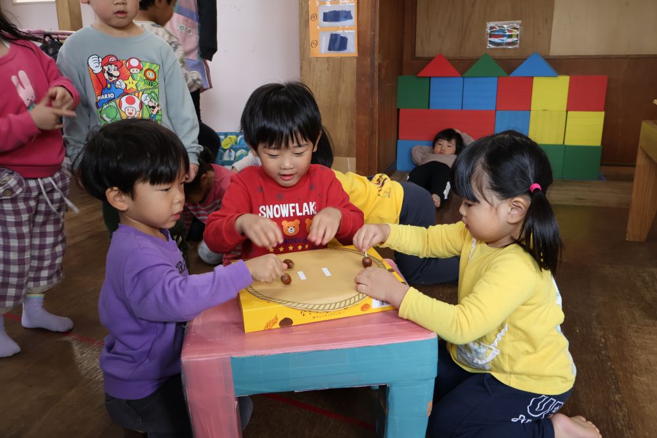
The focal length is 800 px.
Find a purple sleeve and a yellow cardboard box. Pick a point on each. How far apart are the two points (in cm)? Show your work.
Purple sleeve: pixel (179, 288), depth ≈ 137.3 cm
Yellow cardboard box: pixel (311, 290), depth ≈ 141.1 cm
Gap in the image plane ≈ 22.8 cm
Depth gap = 141.1 - 137.3 = 3.8 cm
Total distance = √(gap in the image plane² + depth gap²) = √(22.8² + 3.8²) = 23.1 cm
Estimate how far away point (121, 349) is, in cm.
149.0
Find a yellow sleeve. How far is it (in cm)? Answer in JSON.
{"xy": [474, 303], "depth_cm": 140.3}
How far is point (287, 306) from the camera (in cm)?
135.7
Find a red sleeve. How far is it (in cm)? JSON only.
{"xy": [226, 219], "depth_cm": 170.2}
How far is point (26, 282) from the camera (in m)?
1.99
